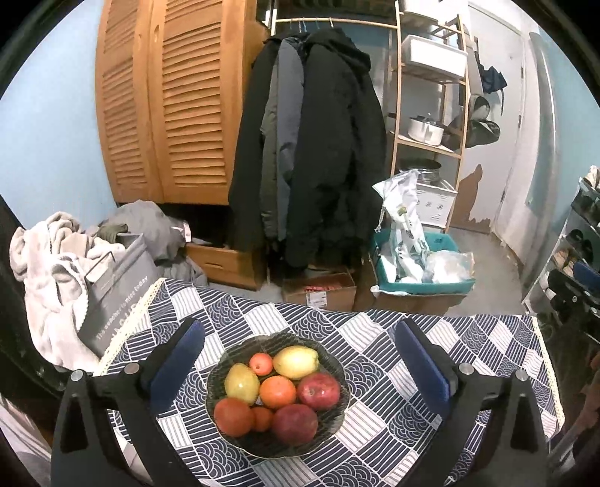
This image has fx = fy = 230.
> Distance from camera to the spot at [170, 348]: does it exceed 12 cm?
No
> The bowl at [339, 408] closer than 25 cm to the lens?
No
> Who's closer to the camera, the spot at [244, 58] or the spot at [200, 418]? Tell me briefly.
The spot at [200, 418] is nearer the lens.
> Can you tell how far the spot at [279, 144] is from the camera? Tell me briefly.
Its depth is about 56.4 cm.
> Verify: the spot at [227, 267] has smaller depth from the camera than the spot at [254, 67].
No
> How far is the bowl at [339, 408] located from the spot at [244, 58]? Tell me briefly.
Roughly 89.2 cm.
